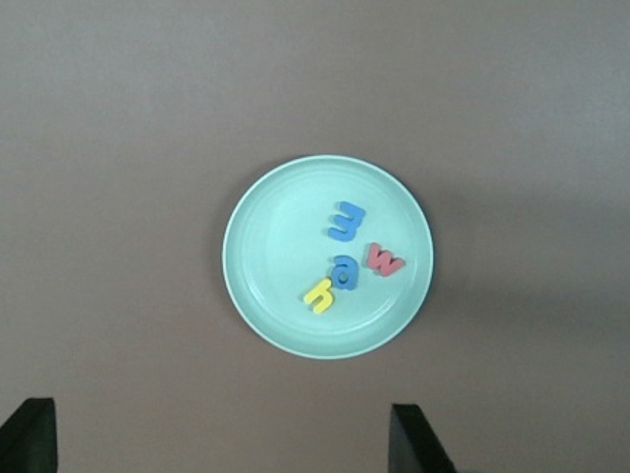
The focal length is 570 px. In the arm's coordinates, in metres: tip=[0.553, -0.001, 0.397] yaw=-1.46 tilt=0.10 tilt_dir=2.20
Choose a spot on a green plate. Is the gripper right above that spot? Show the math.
Green plate: pixel (279, 248)
Where the gripper would land: (283, 225)
Gap right in the picture ≈ -0.005 m
Gap up in the picture ≈ -0.024 m
Picture right, in the arm's axes = (cos(yaw), sin(yaw)) = (cos(-1.46), sin(-1.46)) = (0.111, -0.994)
Picture up, in the arm's axes = (-sin(yaw), cos(yaw)) = (0.994, 0.111)
Move = gap right · picture right + gap up · picture up = -0.005 · (0.111, -0.994) + (-0.024) · (0.994, 0.111) = (-0.024, 0.002) m
Goal = tip + move = (0.553, -0.001) + (-0.024, 0.002) = (0.529, 0.001) m
Distance to move = √((-0.024)² + 0.002²) = 0.024 m
Lined up (within 0.02 m)? 0.024 ≥ 0.02, so no
